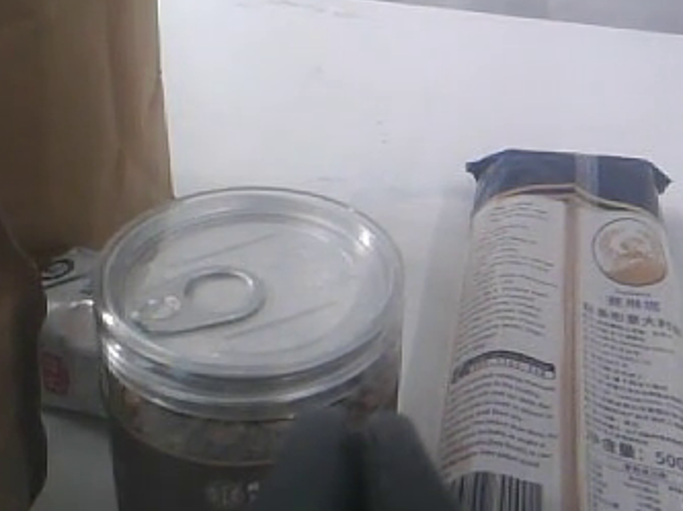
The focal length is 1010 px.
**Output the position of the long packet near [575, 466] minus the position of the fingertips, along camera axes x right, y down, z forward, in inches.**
(2.8, 1.9, 8.2)

